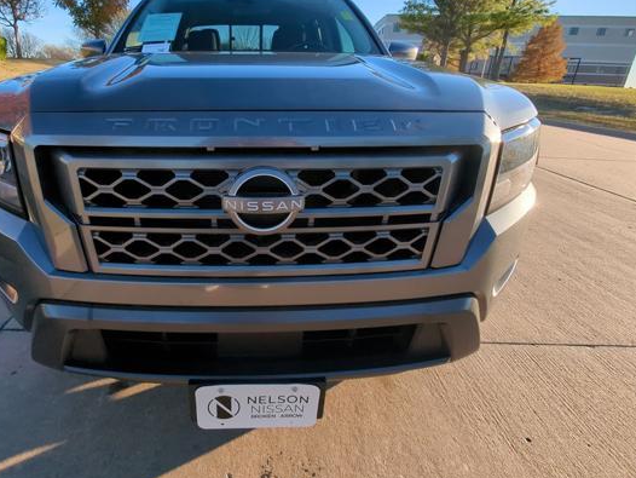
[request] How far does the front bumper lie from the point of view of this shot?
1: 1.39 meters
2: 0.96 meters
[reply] 1
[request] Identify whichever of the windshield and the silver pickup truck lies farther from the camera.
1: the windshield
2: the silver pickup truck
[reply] 1
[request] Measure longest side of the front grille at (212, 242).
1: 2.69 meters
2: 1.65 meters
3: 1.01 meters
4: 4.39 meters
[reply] 3
